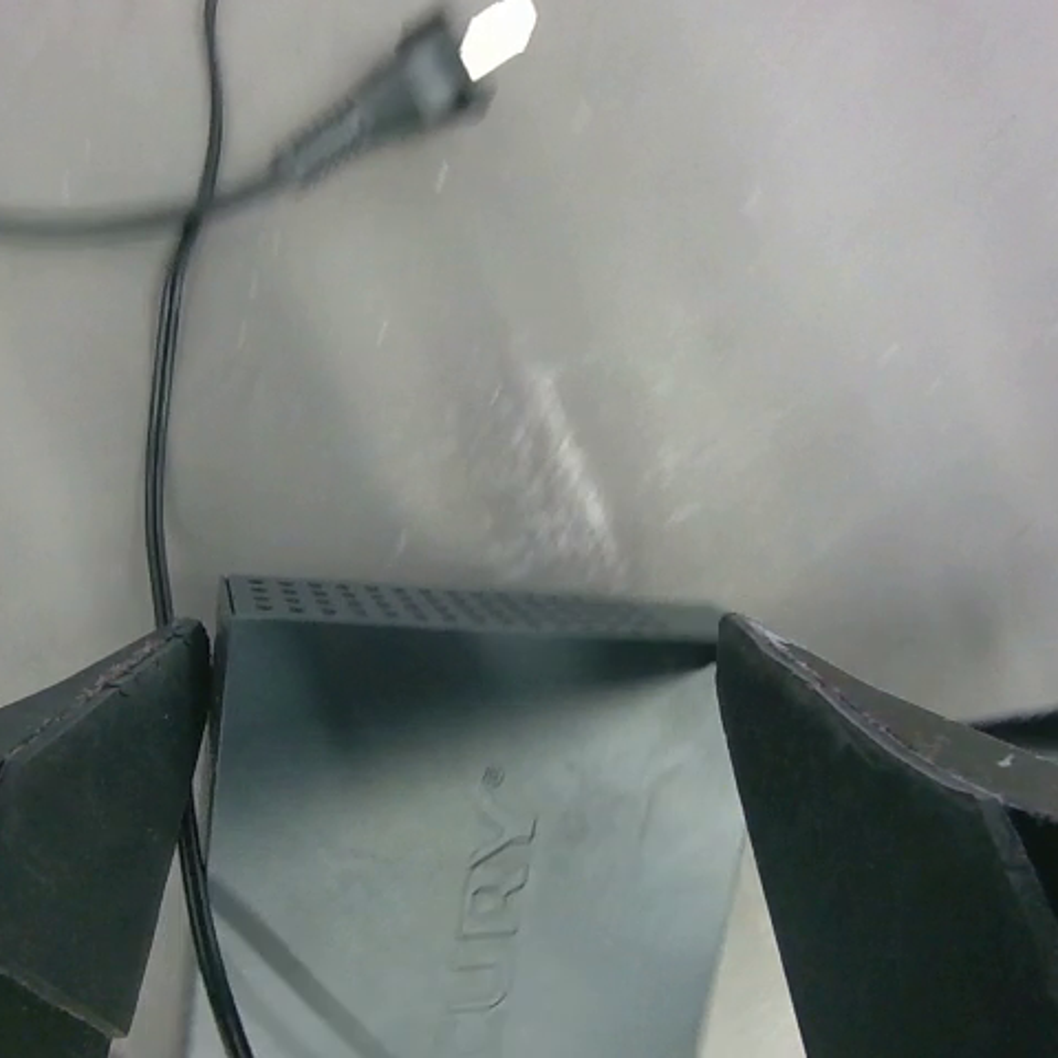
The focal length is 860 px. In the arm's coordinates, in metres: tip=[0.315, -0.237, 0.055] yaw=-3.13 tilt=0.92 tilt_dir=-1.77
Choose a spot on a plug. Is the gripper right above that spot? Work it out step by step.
Plug: pixel (424, 89)
Going straight down, the gripper lands at: (462, 641)
Offset right in the image ≈ -0.004 m
Offset up in the image ≈ 0.103 m
Image right, in the arm's axes = (cos(yaw), sin(yaw)) = (cos(-3.13), sin(-3.13)) = (-1.000, -0.012)
Image up, in the arm's axes = (-sin(yaw), cos(yaw)) = (0.012, -1.000)
Move = offset right × image right + offset up × image up = -0.004 × (-1.000, -0.012) + 0.103 × (0.012, -1.000) = (0.005, -0.103) m
Goal = tip + move = (0.315, -0.237) + (0.005, -0.103) = (0.320, -0.340) m
Length of the move = √(0.005² + (-0.103)²) = 0.103 m
Lined up (within 0.02 m)? 0.103 ≥ 0.02, so no
